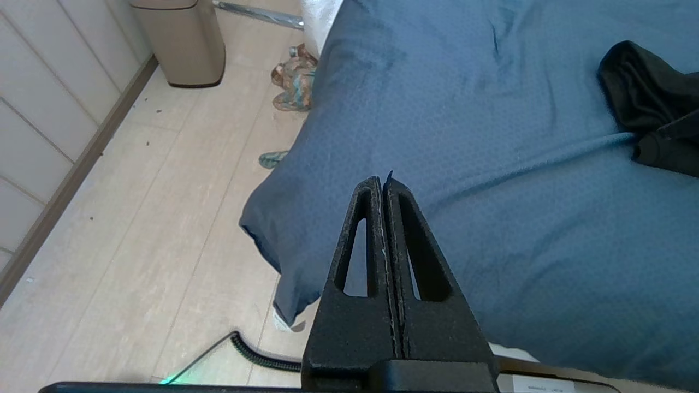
[INFO] the spot at pixel (571, 273)/the pale wood floor located at (136, 218) farther from lens: The pale wood floor located at (136, 218)
[INFO] the spot at pixel (377, 68)/the spot at pixel (117, 348) farther from lens: The spot at pixel (117, 348)
[INFO] the spot at pixel (639, 70)/the spot at pixel (301, 94) farther from lens: The spot at pixel (301, 94)
[INFO] the spot at pixel (173, 273) depth (from camera): 943 mm
[INFO] measured depth of the spot at pixel (52, 225): 981 mm
